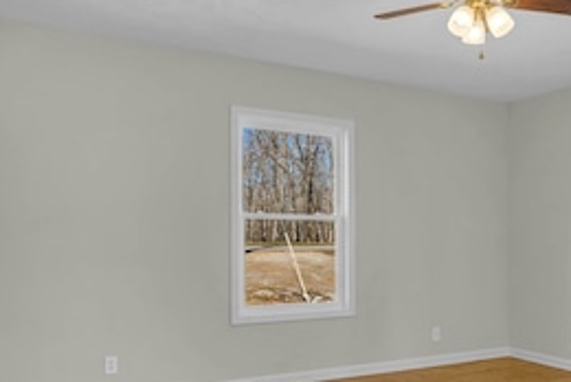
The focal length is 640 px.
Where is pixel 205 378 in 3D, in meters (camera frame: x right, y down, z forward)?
(-0.56, 1.40, 4.84)

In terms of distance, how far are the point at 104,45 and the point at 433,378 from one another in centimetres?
352

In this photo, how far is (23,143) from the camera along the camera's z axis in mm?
4553

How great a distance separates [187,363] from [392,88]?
2.86m

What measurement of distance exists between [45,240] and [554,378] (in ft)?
12.9

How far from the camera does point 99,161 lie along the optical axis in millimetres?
4713

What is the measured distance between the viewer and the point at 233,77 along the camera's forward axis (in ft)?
16.8

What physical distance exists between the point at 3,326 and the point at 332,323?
231 centimetres

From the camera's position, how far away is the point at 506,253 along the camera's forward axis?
602cm

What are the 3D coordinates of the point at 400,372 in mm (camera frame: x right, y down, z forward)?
(1016, 1590, 5394)

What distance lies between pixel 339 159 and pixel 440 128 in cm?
108

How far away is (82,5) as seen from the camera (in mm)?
4203

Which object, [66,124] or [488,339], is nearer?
[66,124]

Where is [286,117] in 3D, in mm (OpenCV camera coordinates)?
(51, -574, 5274)

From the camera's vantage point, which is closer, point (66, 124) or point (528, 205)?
point (66, 124)

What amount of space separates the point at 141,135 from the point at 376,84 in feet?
6.65

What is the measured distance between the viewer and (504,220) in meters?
6.06

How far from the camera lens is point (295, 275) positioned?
17.4 feet

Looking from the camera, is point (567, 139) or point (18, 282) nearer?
point (18, 282)

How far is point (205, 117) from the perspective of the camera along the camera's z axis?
16.4 feet

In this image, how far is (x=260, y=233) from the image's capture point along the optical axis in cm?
521
